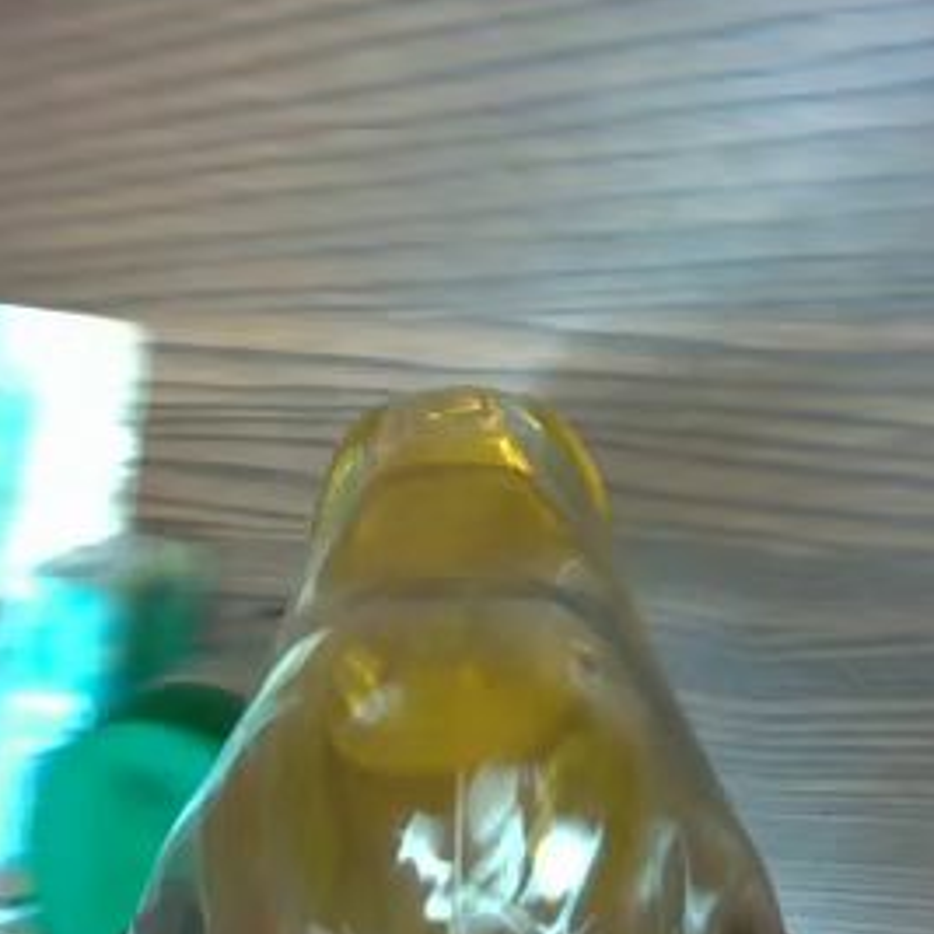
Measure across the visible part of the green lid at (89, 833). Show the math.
Real size ≈ 5.7 cm
Opposite edges: (40, 926), (171, 682)
Size in the image = √((171 - 40)² + (926 - 682)²) = 277 px
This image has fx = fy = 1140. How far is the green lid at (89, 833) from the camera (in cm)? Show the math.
Depth = focal length × real size / size in the image = 1140 × 5.7 / 277 = 23.5 cm
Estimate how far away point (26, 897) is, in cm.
23.3
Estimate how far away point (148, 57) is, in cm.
27.9
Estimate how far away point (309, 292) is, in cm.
28.2
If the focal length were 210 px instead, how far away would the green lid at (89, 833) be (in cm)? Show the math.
Depth = focal length × real size / size in the image = 210 × 5.7 / 277 = 4.3 cm
